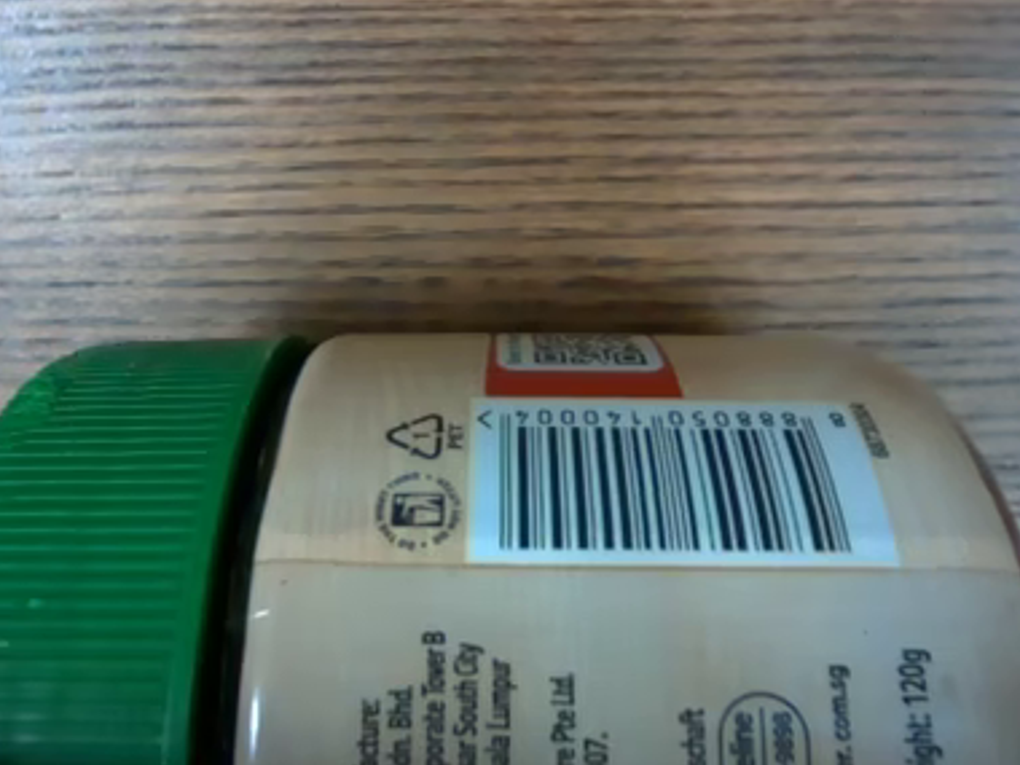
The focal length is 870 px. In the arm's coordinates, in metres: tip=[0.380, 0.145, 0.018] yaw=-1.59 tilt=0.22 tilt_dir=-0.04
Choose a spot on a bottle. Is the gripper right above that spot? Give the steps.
Bottle: pixel (535, 570)
Going straight down, the gripper lands at: (498, 494)
Offset right in the image ≈ 0.003 m
Offset up in the image ≈ 0.023 m (as if seen from straight overhead; perspective puts the point's pixel below the landing spot)
Image right, in the arm's axes = (cos(yaw), sin(yaw)) = (cos(-1.59), sin(-1.59)) = (-0.019, -1.000)
Image up, in the arm's axes = (-sin(yaw), cos(yaw)) = (1.000, -0.019)
Move = offset right × image right + offset up × image up = 0.003 × (-0.019, -1.000) + 0.023 × (1.000, -0.019) = (0.023, -0.003) m
Goal = tip + move = (0.380, 0.145) + (0.023, -0.003) = (0.403, 0.142) m
Length of the move = √(0.023² + (-0.003)²) = 0.023 m
Lined up (within 0.02 m)? 0.023 ≥ 0.02, so no
